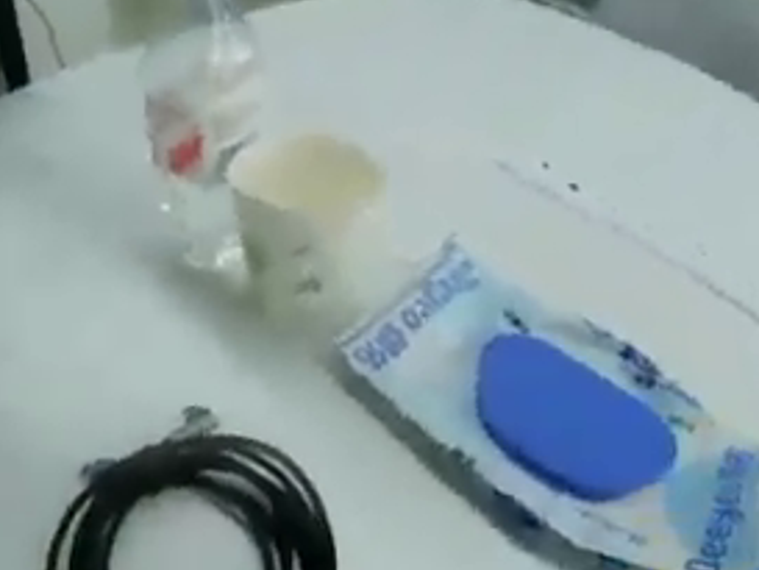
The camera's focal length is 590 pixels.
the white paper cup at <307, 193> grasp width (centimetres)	6
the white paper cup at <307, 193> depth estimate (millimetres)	269
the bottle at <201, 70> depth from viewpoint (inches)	10
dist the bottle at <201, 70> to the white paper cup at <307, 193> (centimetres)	8
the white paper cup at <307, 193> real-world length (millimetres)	96
